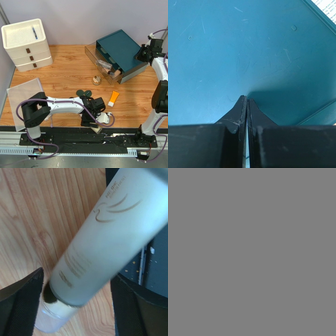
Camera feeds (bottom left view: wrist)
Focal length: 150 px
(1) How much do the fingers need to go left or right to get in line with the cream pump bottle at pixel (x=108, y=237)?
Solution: Right 0.8 in
